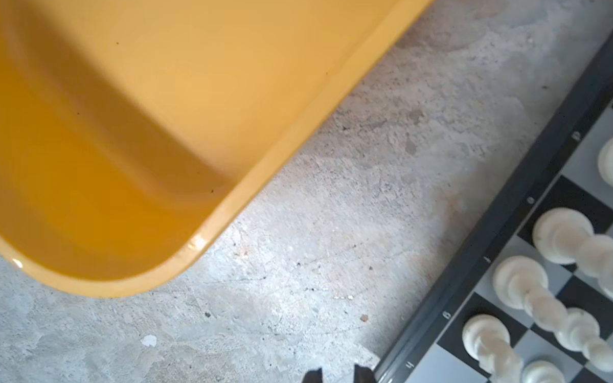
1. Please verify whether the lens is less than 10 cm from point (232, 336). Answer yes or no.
no
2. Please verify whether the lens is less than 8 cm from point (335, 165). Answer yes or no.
no
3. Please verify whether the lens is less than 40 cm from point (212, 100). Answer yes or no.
yes
